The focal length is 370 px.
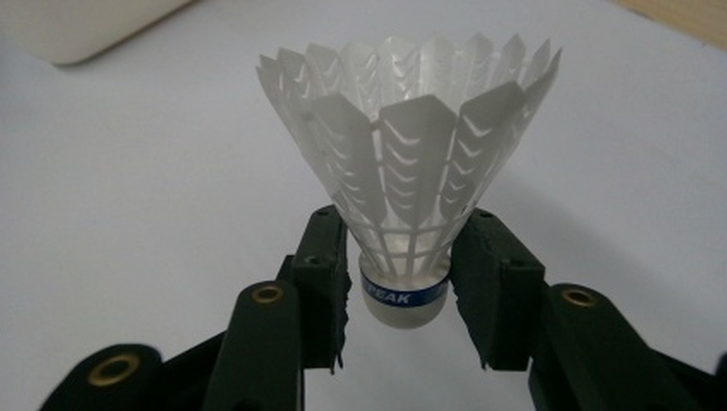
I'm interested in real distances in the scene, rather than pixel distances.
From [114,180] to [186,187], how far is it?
1.96 inches

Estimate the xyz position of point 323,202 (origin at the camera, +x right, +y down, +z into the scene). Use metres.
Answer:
(-0.022, -0.002, 0.214)

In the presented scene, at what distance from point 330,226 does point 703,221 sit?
0.687ft

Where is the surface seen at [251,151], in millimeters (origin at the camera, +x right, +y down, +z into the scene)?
(-70, -35, 234)

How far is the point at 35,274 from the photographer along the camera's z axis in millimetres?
209

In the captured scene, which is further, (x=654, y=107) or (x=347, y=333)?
(x=654, y=107)

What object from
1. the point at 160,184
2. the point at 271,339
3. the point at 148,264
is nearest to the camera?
the point at 271,339

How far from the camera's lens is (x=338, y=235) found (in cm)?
8.9

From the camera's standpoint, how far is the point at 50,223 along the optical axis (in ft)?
0.731

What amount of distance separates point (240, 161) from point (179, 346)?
0.360ft

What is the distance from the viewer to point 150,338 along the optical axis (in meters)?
0.189

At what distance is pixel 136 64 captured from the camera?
0.279 meters

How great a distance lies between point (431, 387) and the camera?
16.9 centimetres

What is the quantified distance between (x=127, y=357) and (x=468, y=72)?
9.1 cm

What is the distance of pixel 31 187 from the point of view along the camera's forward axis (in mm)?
236

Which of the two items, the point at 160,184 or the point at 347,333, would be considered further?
the point at 160,184

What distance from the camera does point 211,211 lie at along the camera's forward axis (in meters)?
0.218

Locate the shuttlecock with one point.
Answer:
(408, 172)
